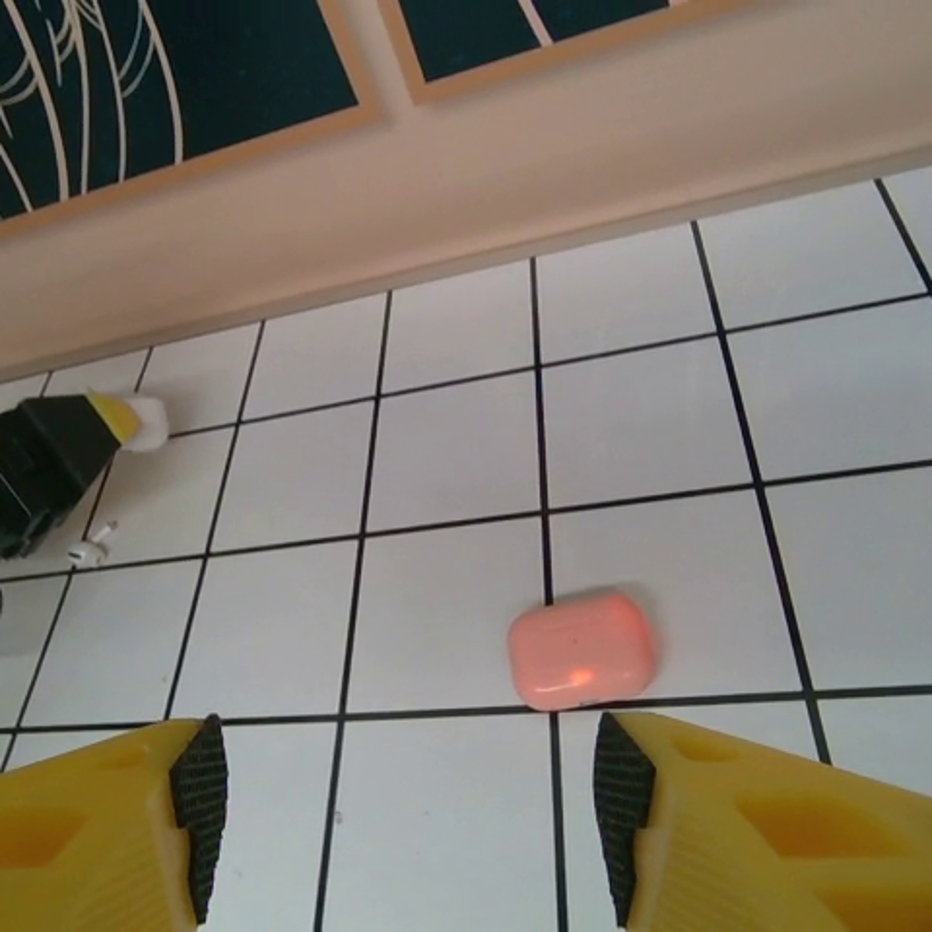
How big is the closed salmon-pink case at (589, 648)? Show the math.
True size ~ 6.3 cm
Endpoints: (508, 662), (657, 637)
Size in the image = sqrt((657 - 508)**2 + (662 - 637)**2) = 151 px
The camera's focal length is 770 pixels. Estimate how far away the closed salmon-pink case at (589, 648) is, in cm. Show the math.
Depth = focal length * true size / size in the image = 770 * 6.3 / 151 = 32.1 cm
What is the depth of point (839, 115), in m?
0.449
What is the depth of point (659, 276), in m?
0.453
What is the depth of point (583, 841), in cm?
29.4
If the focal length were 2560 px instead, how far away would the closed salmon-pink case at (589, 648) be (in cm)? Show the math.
Depth = focal length * true size / size in the image = 2560 * 6.3 / 151 = 106.8 cm
